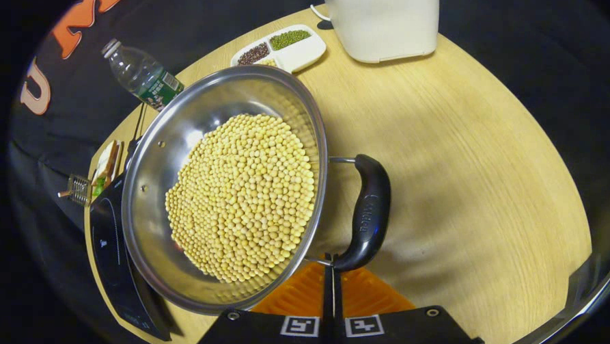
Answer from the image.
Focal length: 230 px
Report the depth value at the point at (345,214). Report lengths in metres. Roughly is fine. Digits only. 0.18
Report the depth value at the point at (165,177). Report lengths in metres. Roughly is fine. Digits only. 0.26
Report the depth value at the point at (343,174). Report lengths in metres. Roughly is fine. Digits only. 0.19
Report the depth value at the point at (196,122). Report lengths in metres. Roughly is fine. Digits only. 0.25
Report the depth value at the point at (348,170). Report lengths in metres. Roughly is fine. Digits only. 0.19
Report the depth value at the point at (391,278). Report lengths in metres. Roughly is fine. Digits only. 0.15
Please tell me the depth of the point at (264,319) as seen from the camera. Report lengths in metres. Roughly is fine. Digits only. 0.06
